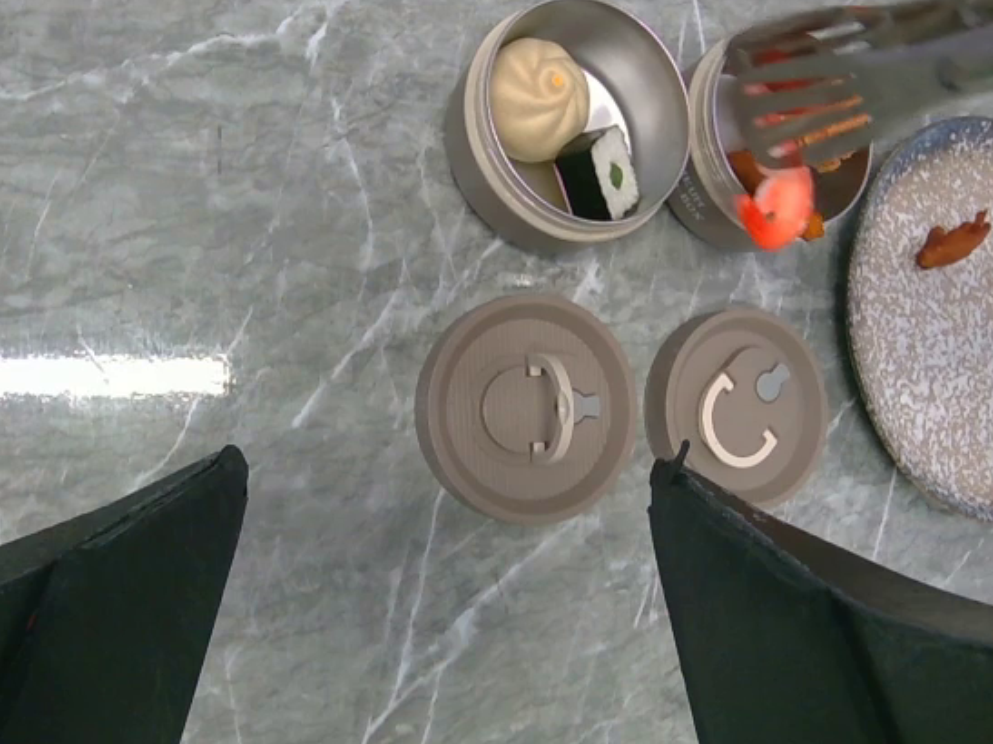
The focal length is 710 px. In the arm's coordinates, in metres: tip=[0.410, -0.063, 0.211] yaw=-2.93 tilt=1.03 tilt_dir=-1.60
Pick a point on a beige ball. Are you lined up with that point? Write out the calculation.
Beige ball: at (538, 91)
Going straight down, the gripper lands at: (311, 463)
Offset right in the image ≈ 0.092 m
Offset up in the image ≈ 0.175 m
Image right, in the arm's axes = (cos(yaw), sin(yaw)) = (cos(-2.93), sin(-2.93)) = (-0.978, -0.210)
Image up, in the arm's axes = (-sin(yaw), cos(yaw)) = (0.210, -0.978)
Move = offset right × image right + offset up × image up = 0.092 × (-0.978, -0.210) + 0.175 × (0.210, -0.978) = (-0.053, -0.190) m
Goal = tip + move = (0.410, -0.063) + (-0.053, -0.190) = (0.357, -0.253) m
Length of the move = √((-0.053)² + (-0.190)²) = 0.197 m
Lined up (within 0.02 m)? 0.197 ≥ 0.02, so no
